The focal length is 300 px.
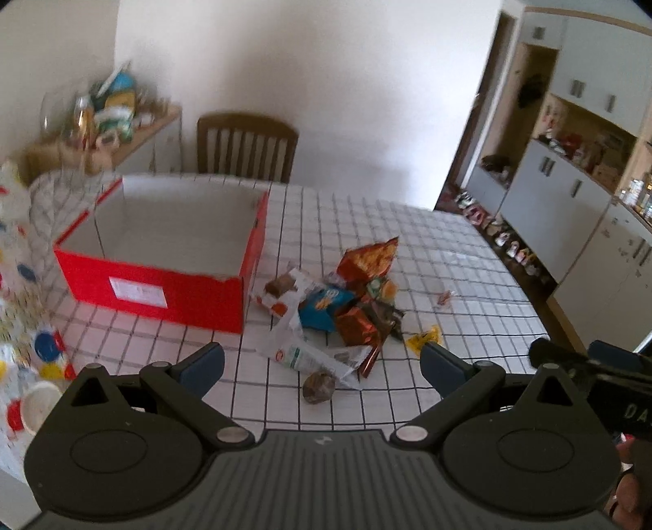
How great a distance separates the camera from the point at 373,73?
3.425 feet

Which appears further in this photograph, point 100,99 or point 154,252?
point 100,99

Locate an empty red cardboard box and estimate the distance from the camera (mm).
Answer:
(163, 249), 468 mm

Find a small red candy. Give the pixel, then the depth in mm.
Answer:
[444, 298], 500 mm

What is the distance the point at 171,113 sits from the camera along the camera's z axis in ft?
3.323

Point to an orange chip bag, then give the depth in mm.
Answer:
[369,259], 446 mm

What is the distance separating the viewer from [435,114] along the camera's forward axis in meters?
1.173

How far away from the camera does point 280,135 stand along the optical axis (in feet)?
3.613

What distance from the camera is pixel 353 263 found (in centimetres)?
45.1

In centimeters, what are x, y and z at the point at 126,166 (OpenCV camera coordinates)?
(-55.4, -29.6, 69.9)

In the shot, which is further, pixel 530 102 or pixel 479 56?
pixel 530 102

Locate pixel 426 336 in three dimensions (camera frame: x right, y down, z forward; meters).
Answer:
(0.144, 0.091, 0.402)

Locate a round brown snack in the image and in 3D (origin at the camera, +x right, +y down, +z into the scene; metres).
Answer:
(318, 387), at (-0.004, 0.127, 0.319)

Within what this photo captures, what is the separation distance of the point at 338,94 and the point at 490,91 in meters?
2.303

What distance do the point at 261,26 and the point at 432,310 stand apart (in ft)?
3.795

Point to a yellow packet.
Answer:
(424, 338)

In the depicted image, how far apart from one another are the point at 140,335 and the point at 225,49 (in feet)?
3.698

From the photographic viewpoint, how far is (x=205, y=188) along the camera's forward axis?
46.1 cm

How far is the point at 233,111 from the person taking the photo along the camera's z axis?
1108 mm

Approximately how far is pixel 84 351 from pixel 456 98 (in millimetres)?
1509

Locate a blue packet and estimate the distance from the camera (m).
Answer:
[324, 304], 0.403 m

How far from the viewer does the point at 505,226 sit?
237.4 centimetres

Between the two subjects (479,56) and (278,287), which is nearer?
(278,287)
